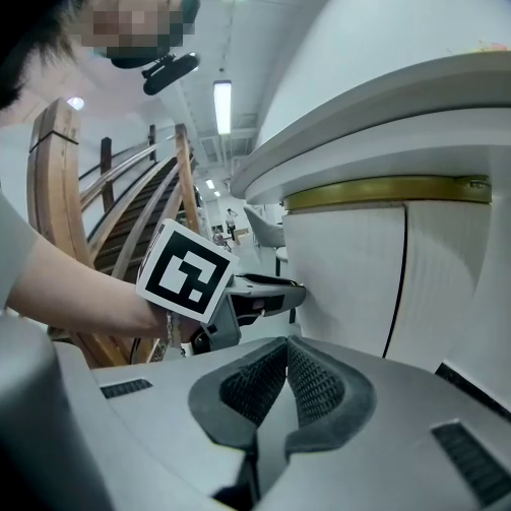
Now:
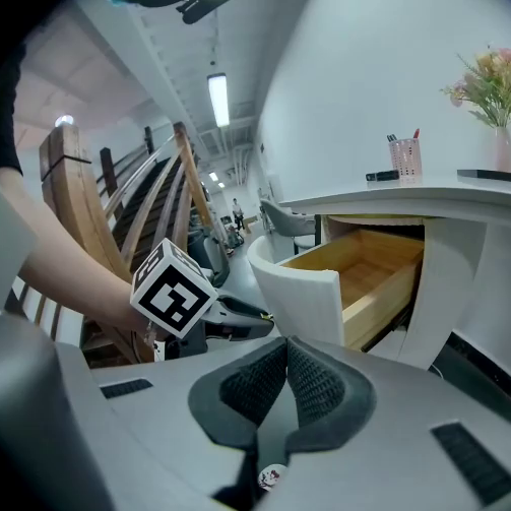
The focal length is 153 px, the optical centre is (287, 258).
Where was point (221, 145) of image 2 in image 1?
[221, 154]
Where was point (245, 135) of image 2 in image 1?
[245, 147]
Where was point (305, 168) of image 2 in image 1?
hidden
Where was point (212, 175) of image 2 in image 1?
[209, 182]
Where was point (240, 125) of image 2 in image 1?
[240, 135]
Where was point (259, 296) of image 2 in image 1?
hidden
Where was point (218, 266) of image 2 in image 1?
hidden
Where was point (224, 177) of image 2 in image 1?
[220, 186]
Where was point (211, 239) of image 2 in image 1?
hidden
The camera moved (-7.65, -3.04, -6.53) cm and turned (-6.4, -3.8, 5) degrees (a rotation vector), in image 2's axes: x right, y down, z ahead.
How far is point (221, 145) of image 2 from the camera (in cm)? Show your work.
In image 1: (221, 154)
Lens distortion: too large to triangulate
Depth by eye: about 307.0 cm
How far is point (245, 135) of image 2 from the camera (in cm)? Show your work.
In image 1: (245, 147)
Lens distortion: too large to triangulate
Depth by eye: about 300.3 cm
